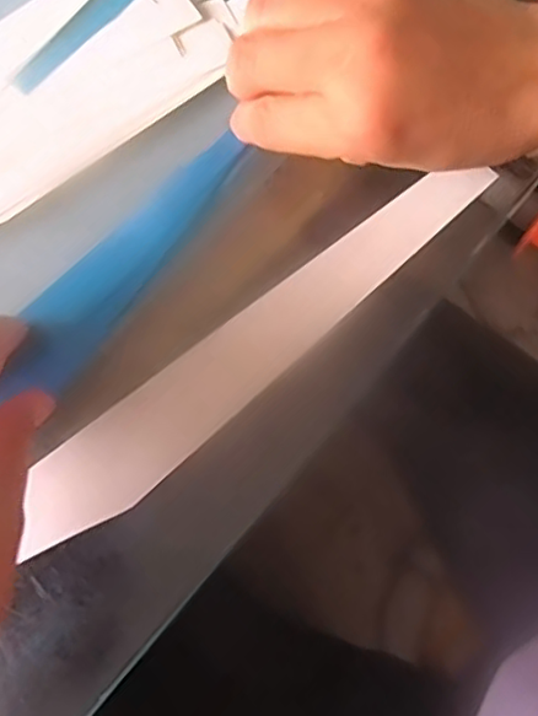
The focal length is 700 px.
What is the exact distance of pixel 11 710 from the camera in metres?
0.253

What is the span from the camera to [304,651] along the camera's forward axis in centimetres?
55.8

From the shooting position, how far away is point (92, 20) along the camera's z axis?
0.330 meters

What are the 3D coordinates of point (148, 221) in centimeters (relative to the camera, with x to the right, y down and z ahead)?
(-5.2, -5.9, 30.2)

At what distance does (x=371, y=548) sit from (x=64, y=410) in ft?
2.666

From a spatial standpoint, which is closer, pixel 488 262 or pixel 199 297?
pixel 199 297

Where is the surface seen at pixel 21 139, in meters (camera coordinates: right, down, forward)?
(-0.111, -0.099, 0.315)

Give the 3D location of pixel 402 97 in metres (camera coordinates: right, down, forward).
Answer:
(0.045, -0.087, 0.227)

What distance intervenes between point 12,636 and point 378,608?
32.46 inches

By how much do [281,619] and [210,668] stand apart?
0.064 meters

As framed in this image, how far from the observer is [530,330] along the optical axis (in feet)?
3.522

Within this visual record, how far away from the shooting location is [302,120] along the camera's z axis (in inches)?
9.61

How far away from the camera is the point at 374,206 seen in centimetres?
30.0

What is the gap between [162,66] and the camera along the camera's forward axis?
12.54 inches

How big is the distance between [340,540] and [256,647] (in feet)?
1.603

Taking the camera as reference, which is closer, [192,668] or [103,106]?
[103,106]

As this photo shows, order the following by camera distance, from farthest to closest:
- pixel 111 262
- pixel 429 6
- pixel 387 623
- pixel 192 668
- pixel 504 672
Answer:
pixel 387 623 → pixel 192 668 → pixel 504 672 → pixel 111 262 → pixel 429 6

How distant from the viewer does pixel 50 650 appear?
0.844ft

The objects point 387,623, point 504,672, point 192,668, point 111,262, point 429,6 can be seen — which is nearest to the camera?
point 429,6

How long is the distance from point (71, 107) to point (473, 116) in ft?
0.597

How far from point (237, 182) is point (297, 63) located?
2.92 inches

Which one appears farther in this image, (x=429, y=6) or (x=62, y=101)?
(x=62, y=101)

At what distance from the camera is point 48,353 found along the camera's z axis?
0.284m
